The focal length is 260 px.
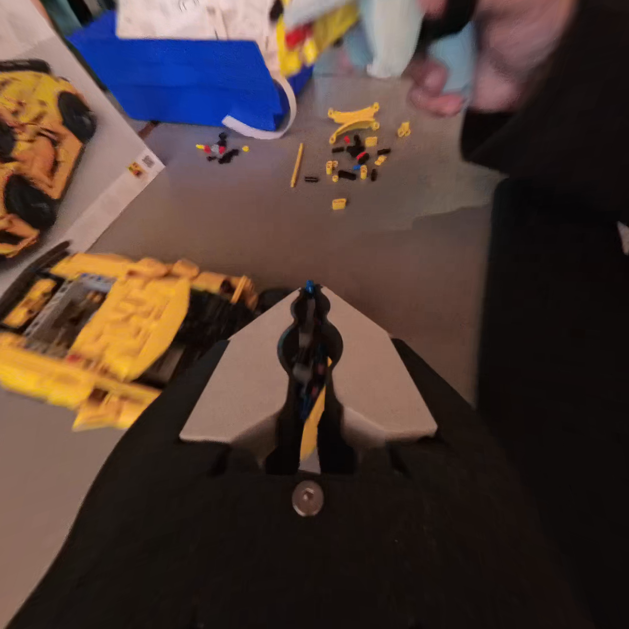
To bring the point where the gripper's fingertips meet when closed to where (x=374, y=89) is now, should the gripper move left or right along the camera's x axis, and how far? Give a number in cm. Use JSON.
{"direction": "right", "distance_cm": 9.5}

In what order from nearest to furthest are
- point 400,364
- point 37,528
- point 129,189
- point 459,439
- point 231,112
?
1. point 459,439
2. point 400,364
3. point 37,528
4. point 129,189
5. point 231,112

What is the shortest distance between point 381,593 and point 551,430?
191 millimetres

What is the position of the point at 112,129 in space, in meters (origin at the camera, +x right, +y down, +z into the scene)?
(-0.240, -0.220, 0.314)

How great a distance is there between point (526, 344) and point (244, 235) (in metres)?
0.278

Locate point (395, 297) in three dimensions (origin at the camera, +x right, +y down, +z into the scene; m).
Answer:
(0.075, -0.016, 0.243)

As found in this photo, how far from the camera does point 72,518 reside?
0.604 ft

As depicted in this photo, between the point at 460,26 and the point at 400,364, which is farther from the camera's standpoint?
the point at 460,26

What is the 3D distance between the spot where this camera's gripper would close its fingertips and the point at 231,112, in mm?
375

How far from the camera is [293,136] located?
37.7 cm

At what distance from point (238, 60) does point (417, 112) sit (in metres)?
0.246

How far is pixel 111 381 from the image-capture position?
169mm

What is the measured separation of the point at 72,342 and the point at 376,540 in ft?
0.906

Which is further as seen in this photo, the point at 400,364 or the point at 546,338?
the point at 546,338

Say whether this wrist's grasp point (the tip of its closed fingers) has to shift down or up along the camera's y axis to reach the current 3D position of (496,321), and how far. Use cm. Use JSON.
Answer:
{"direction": "down", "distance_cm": 2.0}

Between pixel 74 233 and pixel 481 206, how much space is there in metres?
0.446

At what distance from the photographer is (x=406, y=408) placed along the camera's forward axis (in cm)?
7.1

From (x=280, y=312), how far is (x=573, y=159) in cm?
25.5

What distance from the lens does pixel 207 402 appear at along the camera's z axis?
72 millimetres

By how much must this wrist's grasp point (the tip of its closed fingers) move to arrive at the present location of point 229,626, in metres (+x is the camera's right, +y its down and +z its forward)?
(-0.012, 0.058, -0.116)

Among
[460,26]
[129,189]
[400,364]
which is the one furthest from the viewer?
[129,189]

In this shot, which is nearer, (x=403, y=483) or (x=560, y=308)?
(x=403, y=483)

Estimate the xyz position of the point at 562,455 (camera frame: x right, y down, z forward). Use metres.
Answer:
(0.151, 0.086, 0.160)

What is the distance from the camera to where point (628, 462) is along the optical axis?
0.510ft

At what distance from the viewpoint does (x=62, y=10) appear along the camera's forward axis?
1791mm

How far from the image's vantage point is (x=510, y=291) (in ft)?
0.716

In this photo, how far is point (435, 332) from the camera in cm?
22.4
